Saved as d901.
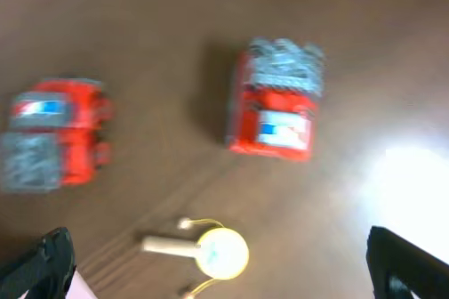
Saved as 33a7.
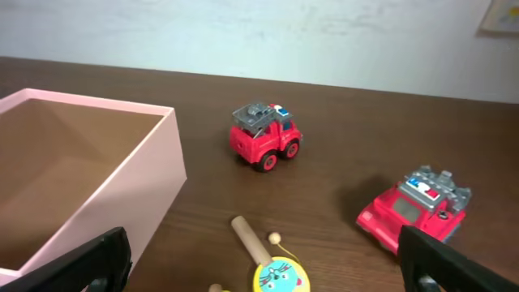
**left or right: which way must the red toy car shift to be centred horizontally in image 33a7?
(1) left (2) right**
1

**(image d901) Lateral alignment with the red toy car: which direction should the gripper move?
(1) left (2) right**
1

